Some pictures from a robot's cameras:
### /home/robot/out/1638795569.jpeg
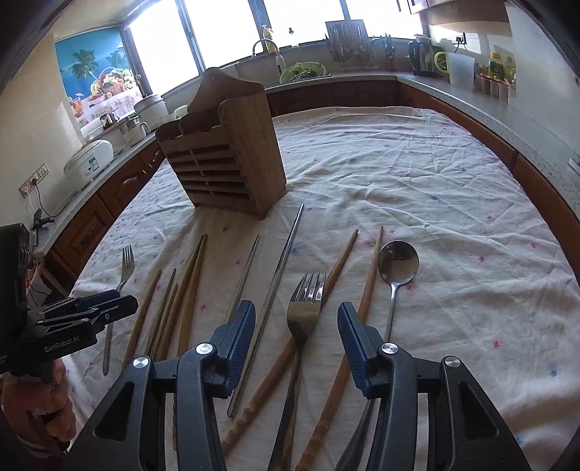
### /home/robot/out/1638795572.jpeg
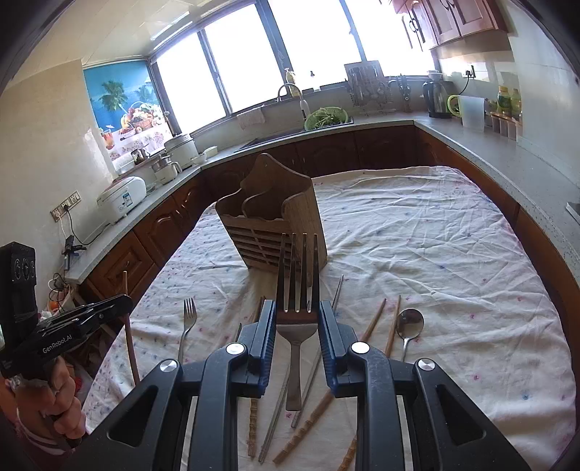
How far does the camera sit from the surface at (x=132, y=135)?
145.3 centimetres.
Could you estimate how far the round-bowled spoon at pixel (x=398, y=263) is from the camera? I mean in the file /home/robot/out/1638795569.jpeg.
16.4 centimetres.
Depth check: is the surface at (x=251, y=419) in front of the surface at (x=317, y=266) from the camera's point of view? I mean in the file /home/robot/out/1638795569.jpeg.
Yes.
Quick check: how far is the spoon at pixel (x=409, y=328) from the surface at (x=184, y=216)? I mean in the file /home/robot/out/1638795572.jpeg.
141.9 centimetres.
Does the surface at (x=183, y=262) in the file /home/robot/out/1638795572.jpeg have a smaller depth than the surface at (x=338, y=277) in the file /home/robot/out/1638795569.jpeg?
No.
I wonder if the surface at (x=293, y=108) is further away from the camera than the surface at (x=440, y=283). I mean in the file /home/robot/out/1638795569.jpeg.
Yes.
